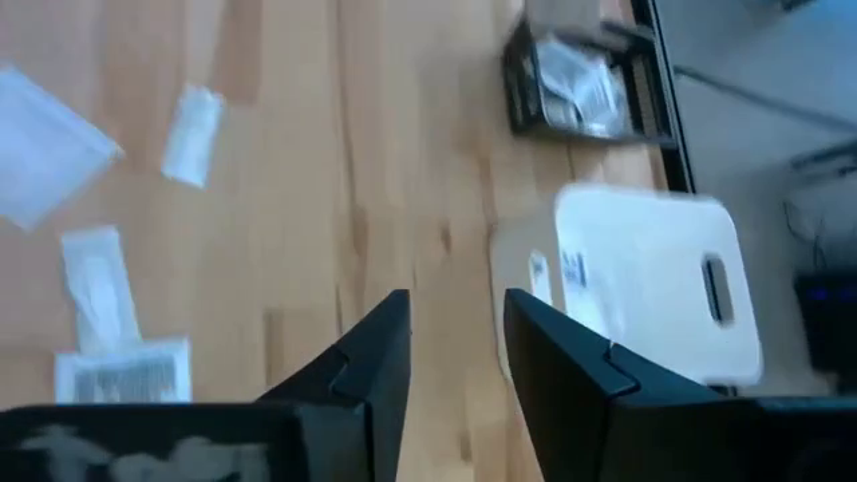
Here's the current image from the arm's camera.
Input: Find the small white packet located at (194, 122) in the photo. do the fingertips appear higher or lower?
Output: lower
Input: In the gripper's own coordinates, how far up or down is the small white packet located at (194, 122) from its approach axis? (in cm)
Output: up 3.1 cm
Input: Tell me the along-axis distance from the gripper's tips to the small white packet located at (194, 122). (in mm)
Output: approx. 168 mm
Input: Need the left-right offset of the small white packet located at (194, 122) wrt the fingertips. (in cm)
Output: left 14.8 cm
